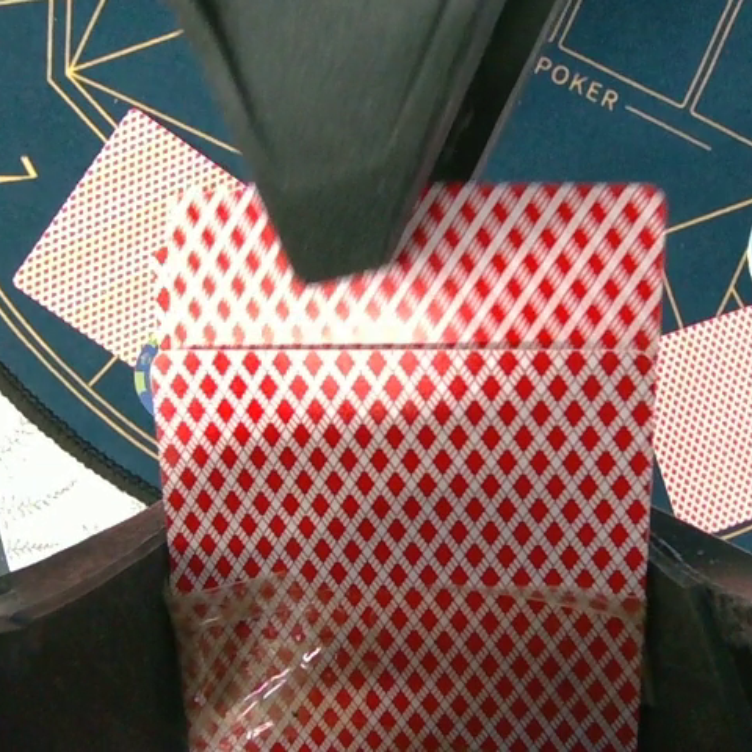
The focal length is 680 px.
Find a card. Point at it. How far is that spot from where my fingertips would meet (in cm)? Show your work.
Where the fingertips would meet: pixel (402, 467), depth: about 14.9 cm
Card: pixel (83, 274), depth: about 27.7 cm
Forward = object depth - fingertip depth = 27.7 - 14.9 = 12.8 cm
Right of the fingertips: about -13.2 cm
Down from the fingertips: about -6.3 cm
Straight-line distance = sqrt(forward^2 + right^2 + down^2) = sqrt(12.8^2 + (-13.2)^2 + (-6.3)^2) = 19.4 cm
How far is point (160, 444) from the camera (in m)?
0.086
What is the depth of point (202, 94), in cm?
27.8
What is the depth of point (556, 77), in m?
0.284
